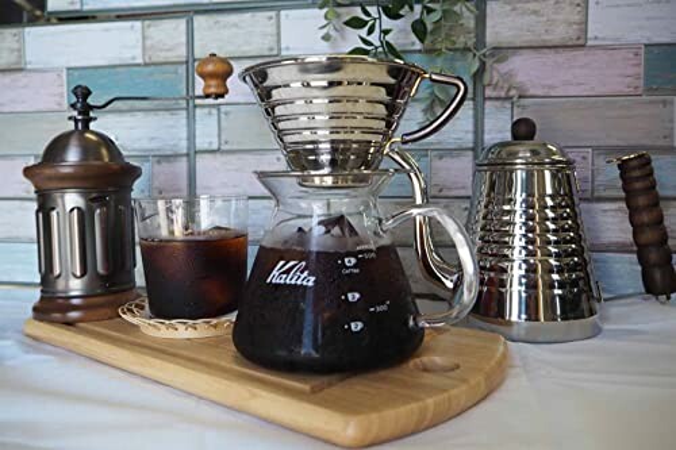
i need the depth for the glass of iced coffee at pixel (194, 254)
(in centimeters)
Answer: About 64.3cm.
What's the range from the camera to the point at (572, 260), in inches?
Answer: About 25.2in.
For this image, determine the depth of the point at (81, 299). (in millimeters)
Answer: About 664mm.
